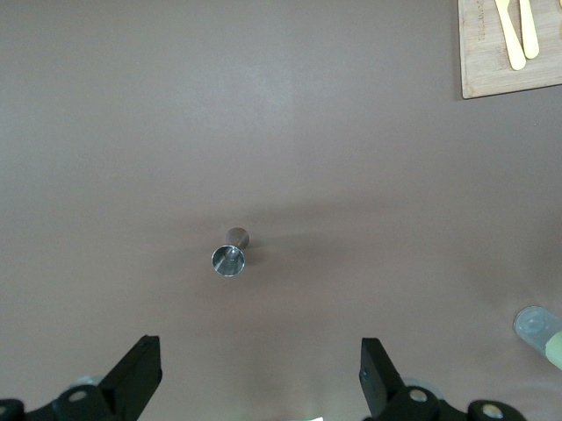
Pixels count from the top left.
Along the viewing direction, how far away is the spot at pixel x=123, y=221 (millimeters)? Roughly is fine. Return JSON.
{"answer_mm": 588}

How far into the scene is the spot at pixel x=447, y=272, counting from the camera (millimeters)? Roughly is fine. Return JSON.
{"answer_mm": 632}

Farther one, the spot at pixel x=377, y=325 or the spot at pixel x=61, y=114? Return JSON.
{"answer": "spot at pixel x=377, y=325"}

